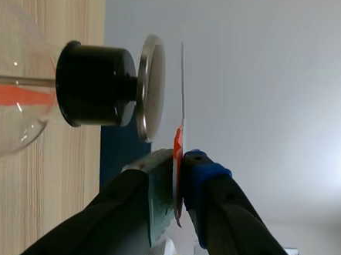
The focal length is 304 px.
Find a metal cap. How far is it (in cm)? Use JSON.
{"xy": [151, 86], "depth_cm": 12.5}
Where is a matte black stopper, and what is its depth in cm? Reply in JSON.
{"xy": [93, 82], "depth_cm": 12.6}
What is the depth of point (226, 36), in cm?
109.7
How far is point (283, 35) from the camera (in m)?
1.084
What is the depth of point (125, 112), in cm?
13.9
